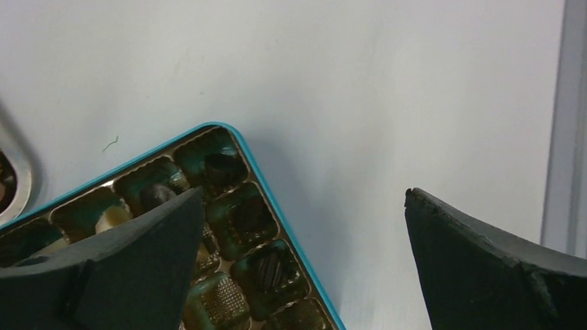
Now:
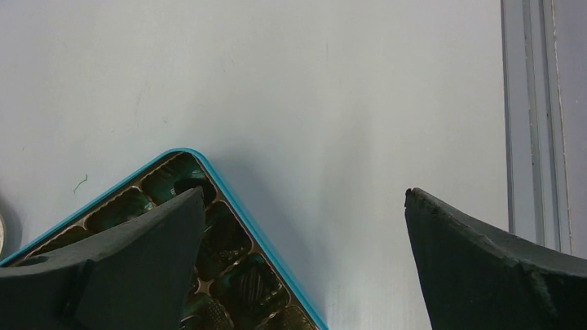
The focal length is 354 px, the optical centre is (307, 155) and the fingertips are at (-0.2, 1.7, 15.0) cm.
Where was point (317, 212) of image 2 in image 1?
[343, 204]
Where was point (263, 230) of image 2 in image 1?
[288, 216]
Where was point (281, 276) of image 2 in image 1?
[304, 266]
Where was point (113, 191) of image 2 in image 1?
[144, 158]
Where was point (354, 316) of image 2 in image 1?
[369, 315]
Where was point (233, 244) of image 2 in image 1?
[256, 227]
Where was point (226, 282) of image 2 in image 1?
[243, 264]
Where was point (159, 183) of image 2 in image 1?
[189, 155]
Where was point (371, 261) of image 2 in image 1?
[392, 261]
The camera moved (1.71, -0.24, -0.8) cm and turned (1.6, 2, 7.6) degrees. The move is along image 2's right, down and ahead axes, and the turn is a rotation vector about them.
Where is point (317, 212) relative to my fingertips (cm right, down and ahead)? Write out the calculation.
Match in image 1: (343, 204)
Lens distortion: small
Corrected for the turn = (343, 204) rotated by (-1.6, -2, -7.6) degrees = (338, 210)
Parallax in x = 338 − 317 = 21 px
Pixels from centre = 338 − 307 = 31 px
Depth = (focal length × move right − pixels from centre × move ahead) / parallax = (354 × 1.71 − 31 × (-0.8)) / 21 = (605.34 − (-24.8)) / 21 = 630.14 / 21 = 30.0 cm
Right of the camera = (x − centre x) × depth / focal length = (317 − 307) × 30.0 / 354 = 0.8 cm
Down from the camera = (y − centre y) × depth / focal length = (212 − 155) × 30.0 / 354 = 4.8 cm
Offset = (right, down, depth) − fingertips = (0.8, 4.8, 30.0) − (-0.2, 1.7, 15.0) = (1.0, 3.1, 15.0) cm
Between the fingers? no
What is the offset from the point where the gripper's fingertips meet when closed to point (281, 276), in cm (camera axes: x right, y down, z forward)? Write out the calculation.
Match in image 1: (304, 266)
Lens distortion: small
Corrected for the turn = (304, 266) rotated by (-1.6, -2, -7.6) degrees = (307, 277)
Parallax in x = 307 − 281 = 26 px
Pixels from centre = 307 − 307 = 0 px
Depth = (focal length × move right − pixels from centre × move ahead) / parallax = (354 × 1.71 − 0 × (-0.8)) / 26 = (605.34 − 0) / 26 = 605.34 / 26 = 23.3 cm
Right of the camera = (x − centre x) × depth / focal length = (281 − 307) × 23.3 / 354 = -1.7 cm
Down from the camera = (y − centre y) × depth / focal length = (276 − 155) × 23.3 / 354 = 8.0 cm
Offset = (right, down, depth) − fingertips = (-1.7, 8.0, 23.3) − (-0.2, 1.7, 15.0) = (-1.5, 6.3, 8.3) cm
Between the fingers? no
